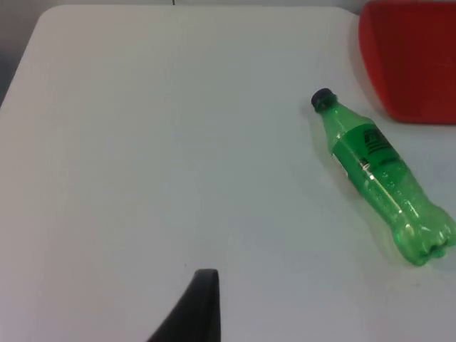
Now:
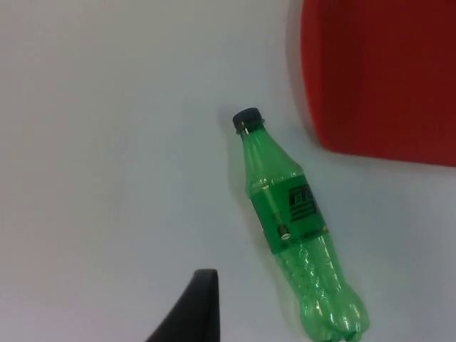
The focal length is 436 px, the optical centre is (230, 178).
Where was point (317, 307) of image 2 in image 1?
[407, 225]
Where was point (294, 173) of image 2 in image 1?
[365, 122]
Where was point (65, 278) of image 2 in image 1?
[191, 219]
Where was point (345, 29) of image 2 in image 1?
[398, 41]
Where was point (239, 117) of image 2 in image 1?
[314, 97]
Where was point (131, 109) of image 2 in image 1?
[232, 109]
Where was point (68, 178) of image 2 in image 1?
[189, 155]
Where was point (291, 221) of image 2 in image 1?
[368, 153]
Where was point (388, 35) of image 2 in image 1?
[438, 40]
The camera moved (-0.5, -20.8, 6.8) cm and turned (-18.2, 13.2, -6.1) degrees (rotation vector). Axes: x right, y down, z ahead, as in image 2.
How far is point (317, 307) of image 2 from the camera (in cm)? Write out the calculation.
In image 1: (407, 225)
Lens distortion: small
Without the rotation = (407, 225) rotated by (18.2, -13.2, 6.1) degrees = (301, 99)
Parallax in y = 99 - 307 = -208 px
Pixels from centre = 99 - 178 = -79 px
Depth = (focal length * move down - pixels from centre * move ahead) / parallax = (436 * (-20.8) - (-79) * 6.8) / (-208) = (-9068.8 - (-537.2)) / (-208) = -8531.6 / (-208) = 41.0 cm
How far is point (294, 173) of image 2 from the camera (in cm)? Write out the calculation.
In image 1: (365, 122)
Lens distortion: small
Without the rotation = (365, 122) rotated by (18.2, -13.2, 6.1) degrees = (280, -13)
Parallax in y = -13 - 173 = -186 px
Pixels from centre = -13 - 178 = -191 px
Depth = (focal length * move down - pixels from centre * move ahead) / parallax = (436 * (-20.8) - (-191) * 6.8) / (-186) = (-9068.8 - (-1298.8)) / (-186) = -7770 / (-186) = 41.8 cm
